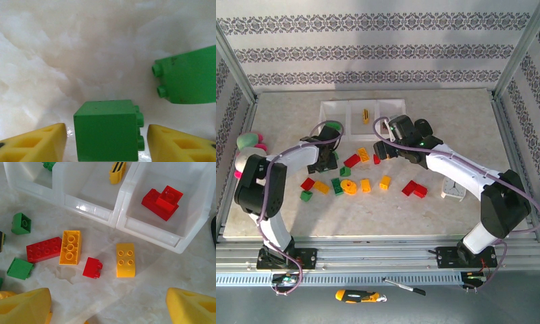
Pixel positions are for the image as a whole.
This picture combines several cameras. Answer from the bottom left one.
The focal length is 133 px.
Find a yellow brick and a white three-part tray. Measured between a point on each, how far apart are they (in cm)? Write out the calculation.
Yellow brick: pixel (125, 259), depth ≈ 22.9 cm
White three-part tray: pixel (116, 219), depth ≈ 22.9 cm
Gap across the image ≈ 7.1 cm
Depth gap = 22.9 - 22.9 = 0.0 cm
Total distance = sqrt(gap across the image^2 + depth gap^2) = sqrt(7.1^2 + 0.0^2) = 7.1 cm
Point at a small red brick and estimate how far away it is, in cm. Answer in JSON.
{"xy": [92, 267], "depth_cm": 21.7}
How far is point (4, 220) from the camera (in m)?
0.287
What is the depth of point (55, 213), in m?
0.286
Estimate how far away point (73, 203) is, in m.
0.242
